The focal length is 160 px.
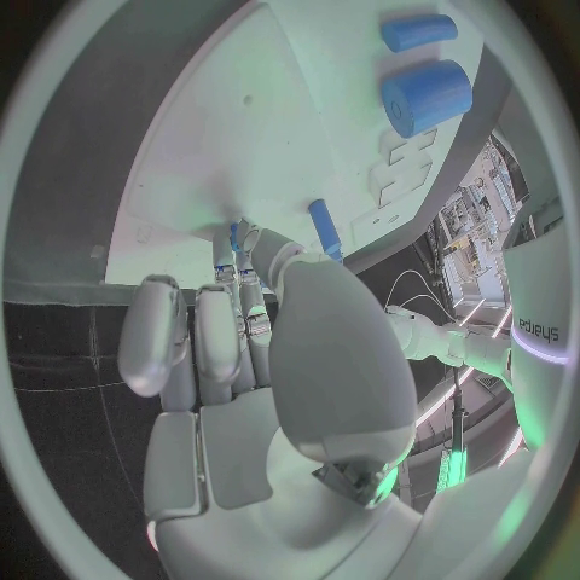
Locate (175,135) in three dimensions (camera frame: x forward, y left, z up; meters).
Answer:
(0.062, 0.059, 0.067)

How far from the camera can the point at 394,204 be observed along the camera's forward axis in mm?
201

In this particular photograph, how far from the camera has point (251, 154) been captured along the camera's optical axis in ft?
0.305

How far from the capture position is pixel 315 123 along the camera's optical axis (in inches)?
3.31

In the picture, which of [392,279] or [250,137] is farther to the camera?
[392,279]

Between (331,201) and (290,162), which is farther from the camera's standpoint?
(331,201)

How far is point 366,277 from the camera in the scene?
0.699 meters

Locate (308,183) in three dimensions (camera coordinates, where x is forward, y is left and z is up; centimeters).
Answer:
(13.3, -2.2, 7.6)

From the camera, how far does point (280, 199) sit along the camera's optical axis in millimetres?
142

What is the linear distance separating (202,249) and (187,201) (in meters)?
0.065

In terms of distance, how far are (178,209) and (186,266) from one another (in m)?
0.087

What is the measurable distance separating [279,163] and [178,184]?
73mm

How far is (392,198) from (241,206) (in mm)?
168

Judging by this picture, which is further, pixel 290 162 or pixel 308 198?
pixel 308 198

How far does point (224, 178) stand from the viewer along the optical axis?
4.01 inches

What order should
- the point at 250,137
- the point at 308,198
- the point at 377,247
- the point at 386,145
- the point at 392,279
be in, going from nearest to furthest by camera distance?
the point at 250,137 < the point at 386,145 < the point at 308,198 < the point at 377,247 < the point at 392,279

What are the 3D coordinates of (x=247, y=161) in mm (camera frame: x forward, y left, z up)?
(96, 25, 70)

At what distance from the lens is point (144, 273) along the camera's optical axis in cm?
15.3

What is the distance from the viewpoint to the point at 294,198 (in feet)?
0.479

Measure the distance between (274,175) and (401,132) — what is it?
95 millimetres

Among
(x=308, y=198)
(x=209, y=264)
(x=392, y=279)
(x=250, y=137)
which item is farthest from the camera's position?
(x=392, y=279)

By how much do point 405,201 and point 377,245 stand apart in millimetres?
213

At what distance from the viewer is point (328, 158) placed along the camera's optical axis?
0.113m
